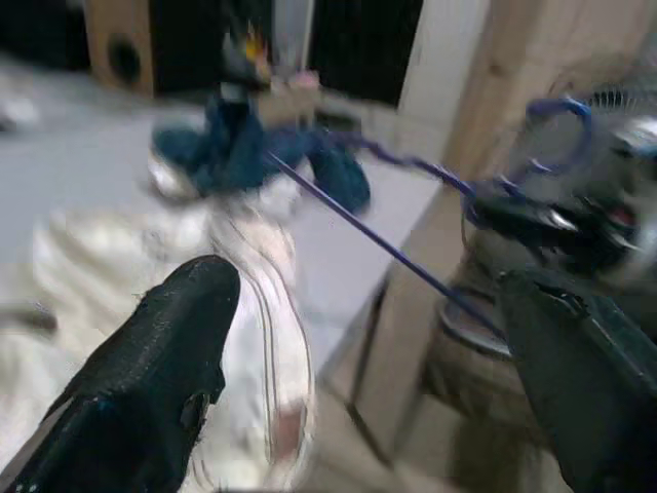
Prompt: Would point column 466, row 389 be more than 180 cm from the camera in this shot? Yes or no?
Response: no

Prompt: Would point column 23, row 267 be more than 20 cm from the camera in this shot? Yes or no?
Response: yes

Prompt: Would point column 79, row 270 be more than 20 cm from the camera in this shot? Yes or no?
Response: yes

Prompt: Would point column 90, row 300 be more than 81 cm from the camera in this shot? Yes or no?
Response: no

Prompt: Would point column 276, row 204 be more than 100 cm from the camera in this shot? Yes or no?
Response: no

Prompt: Would point column 188, row 320 be more than 13 cm from the camera in this shot? Yes or no?
Response: no

Prompt: Report the point-to-point distance between point column 188, row 320 and point column 276, row 204.
Response: 52.0 cm or so.

Prompt: How far away from the viewer does point column 176, row 343 sit?
Response: That's 6.8 cm.

